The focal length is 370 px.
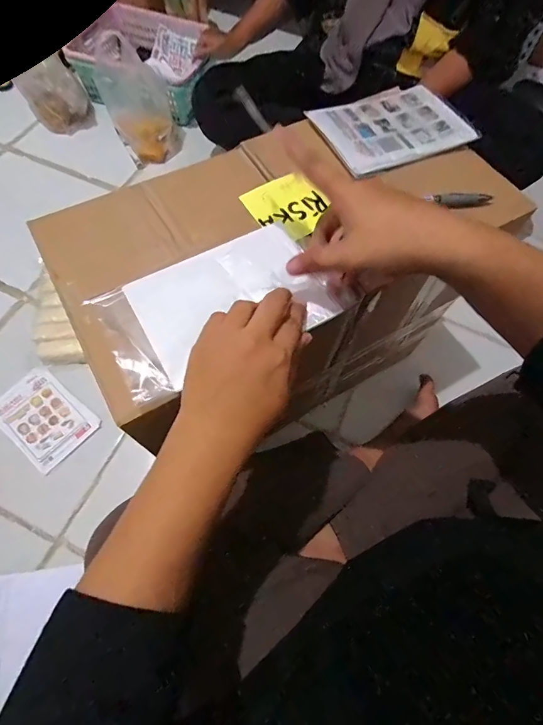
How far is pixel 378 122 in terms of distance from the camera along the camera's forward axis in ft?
1.363

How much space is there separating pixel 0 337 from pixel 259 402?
0.655 metres

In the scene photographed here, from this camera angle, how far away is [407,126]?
1.355 feet

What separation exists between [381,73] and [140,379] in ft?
2.714

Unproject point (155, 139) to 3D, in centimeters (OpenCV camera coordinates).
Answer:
(-26.2, -50.3, 84.5)

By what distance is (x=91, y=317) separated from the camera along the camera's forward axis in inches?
11.89

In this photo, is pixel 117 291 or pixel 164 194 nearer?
pixel 117 291

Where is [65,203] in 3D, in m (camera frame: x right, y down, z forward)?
(-0.459, -0.354, 0.835)

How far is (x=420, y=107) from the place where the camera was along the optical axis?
0.428 meters

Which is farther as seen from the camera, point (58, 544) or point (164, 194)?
point (58, 544)

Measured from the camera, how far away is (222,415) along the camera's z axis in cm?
23.0

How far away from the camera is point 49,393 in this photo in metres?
0.626

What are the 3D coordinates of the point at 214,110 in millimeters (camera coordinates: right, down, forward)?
(-122, -539, 801)

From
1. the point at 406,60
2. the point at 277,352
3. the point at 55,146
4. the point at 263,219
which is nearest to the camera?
the point at 277,352

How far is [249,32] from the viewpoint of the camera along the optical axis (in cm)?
84.4

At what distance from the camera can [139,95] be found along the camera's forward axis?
2.629 ft

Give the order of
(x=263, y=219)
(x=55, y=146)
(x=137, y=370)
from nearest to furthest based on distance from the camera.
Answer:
(x=137, y=370) < (x=263, y=219) < (x=55, y=146)

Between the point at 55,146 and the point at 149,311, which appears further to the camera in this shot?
the point at 55,146

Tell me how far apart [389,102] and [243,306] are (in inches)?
13.72

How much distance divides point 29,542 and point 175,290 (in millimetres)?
531

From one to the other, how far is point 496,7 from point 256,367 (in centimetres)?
92.7

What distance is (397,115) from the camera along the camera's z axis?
423 mm

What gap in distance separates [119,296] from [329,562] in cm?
39.6
